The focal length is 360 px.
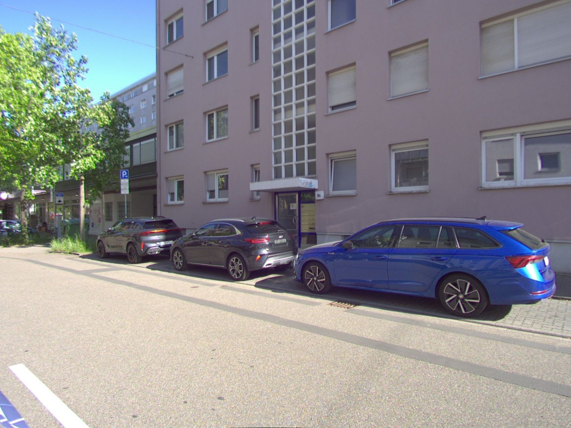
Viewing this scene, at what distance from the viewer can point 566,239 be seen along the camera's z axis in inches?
324

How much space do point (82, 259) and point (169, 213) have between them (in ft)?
16.5

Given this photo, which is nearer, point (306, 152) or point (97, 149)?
point (306, 152)

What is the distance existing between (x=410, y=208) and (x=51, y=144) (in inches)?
629

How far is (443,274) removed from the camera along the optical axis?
5557mm

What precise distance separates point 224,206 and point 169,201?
4.89 m

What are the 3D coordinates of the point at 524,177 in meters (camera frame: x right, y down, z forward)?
(5.78, -0.86, 8.88)

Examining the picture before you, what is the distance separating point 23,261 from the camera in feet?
44.4

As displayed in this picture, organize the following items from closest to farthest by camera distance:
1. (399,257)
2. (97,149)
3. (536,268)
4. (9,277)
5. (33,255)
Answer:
(536,268)
(399,257)
(9,277)
(33,255)
(97,149)

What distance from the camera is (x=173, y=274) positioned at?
10262 millimetres

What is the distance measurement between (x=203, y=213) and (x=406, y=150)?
31.7ft

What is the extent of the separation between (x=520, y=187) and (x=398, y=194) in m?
2.94

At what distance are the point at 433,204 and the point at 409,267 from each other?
184 inches

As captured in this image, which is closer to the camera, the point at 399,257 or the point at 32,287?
the point at 399,257

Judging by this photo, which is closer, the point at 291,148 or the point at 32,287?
the point at 32,287

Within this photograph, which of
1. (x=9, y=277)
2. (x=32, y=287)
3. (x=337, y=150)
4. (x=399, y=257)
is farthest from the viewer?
(x=337, y=150)

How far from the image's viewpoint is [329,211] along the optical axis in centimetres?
1216

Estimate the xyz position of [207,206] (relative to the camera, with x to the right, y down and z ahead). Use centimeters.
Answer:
(-362, -34, 1640)

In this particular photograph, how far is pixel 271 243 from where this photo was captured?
8719 millimetres

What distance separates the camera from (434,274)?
579cm

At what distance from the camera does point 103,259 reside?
13831 mm

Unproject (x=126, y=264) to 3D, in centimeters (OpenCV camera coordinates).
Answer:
(-566, 175, 1246)

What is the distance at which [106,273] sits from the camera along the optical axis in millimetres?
10362
